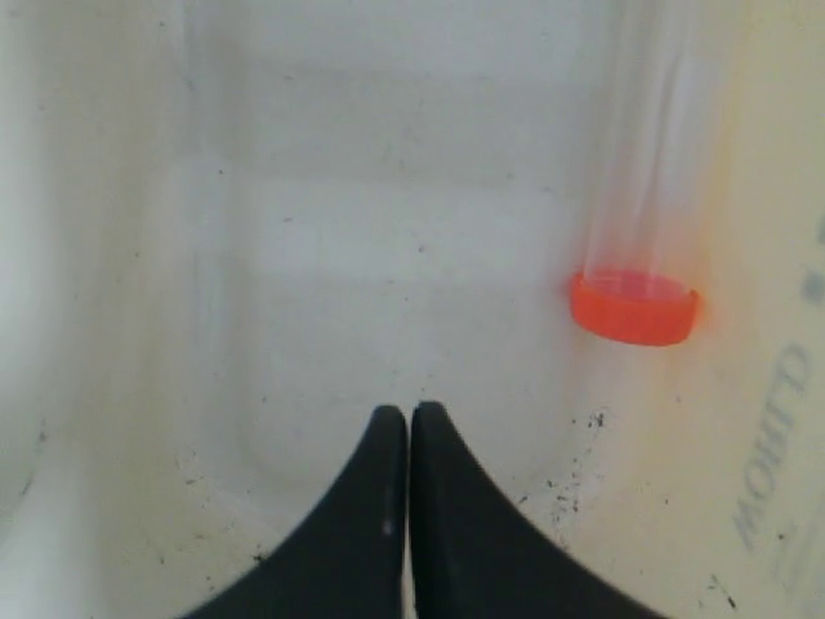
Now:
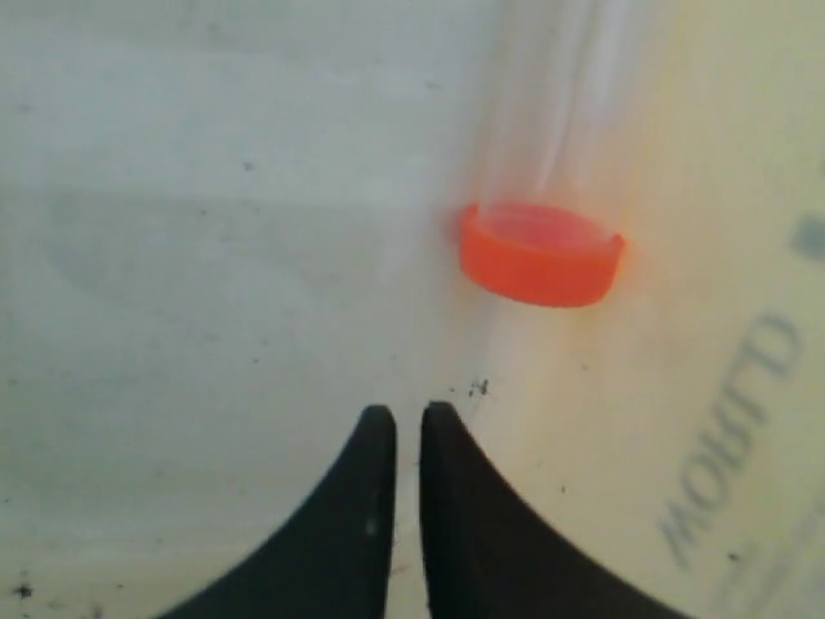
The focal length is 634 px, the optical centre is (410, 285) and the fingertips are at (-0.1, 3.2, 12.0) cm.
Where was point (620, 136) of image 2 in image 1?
[689, 217]
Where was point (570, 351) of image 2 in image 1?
[663, 386]
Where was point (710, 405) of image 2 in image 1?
[759, 419]
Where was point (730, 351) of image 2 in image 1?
[770, 376]
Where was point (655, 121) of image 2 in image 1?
[715, 206]
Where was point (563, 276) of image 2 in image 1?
[651, 320]
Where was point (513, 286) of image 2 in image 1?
[612, 329]
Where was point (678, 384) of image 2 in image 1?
[738, 406]
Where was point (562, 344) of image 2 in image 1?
[657, 381]
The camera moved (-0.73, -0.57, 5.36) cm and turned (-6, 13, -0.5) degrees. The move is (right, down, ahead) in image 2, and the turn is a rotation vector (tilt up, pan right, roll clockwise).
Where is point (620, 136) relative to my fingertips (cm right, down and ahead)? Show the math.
Match in image 1: (689, 217)
Lens distortion: small
Without the rotation = (689, 217) rotated by (6, -13, 0.5) degrees = (534, 157)
Parallax in x = 534 - 620 = -86 px
Pixels from centre = 534 - 410 = 124 px
Depth = (focal length · move right - pixels from centre · move ahead) / parallax = (634 · (-0.73) - 124 · 5.36) / (-86) = (-462.82 - 664.64) / (-86) = -1127.46 / (-86) = 13.1 cm
Right of the camera = (x - centre x) · depth / focal length = (620 - 410) · 13.1 / 634 = 4.3 cm
Down from the camera = (y - centre y) · depth / focal length = (136 - 285) · 13.1 / 634 = -3.1 cm
Offset = (right, down, depth) - fingertips = (4.3, -3.1, 13.1) - (-0.1, 3.2, 12.0) = (4.4, -6.3, 1.1) cm
Between the fingers? no
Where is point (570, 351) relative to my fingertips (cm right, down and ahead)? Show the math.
Match in image 1: (663, 386)
Lens distortion: small
Without the rotation = (663, 386) rotated by (6, -13, 0.5) degrees = (505, 316)
Parallax in x = 505 - 570 = -65 px
Pixels from centre = 505 - 410 = 95 px
Depth = (focal length · move right - pixels from centre · move ahead) / parallax = (634 · (-0.73) - 95 · 5.36) / (-65) = (-462.82 - 509.2) / (-65) = -972.02 / (-65) = 15.0 cm
Right of the camera = (x - centre x) · depth / focal length = (570 - 410) · 15.0 / 634 = 3.8 cm
Down from the camera = (y - centre y) · depth / focal length = (351 - 285) · 15.0 / 634 = 1.6 cm
Offset = (right, down, depth) - fingertips = (3.8, 1.6, 15.0) - (-0.1, 3.2, 12.0) = (3.9, -1.6, 3.0) cm
Between the fingers? no
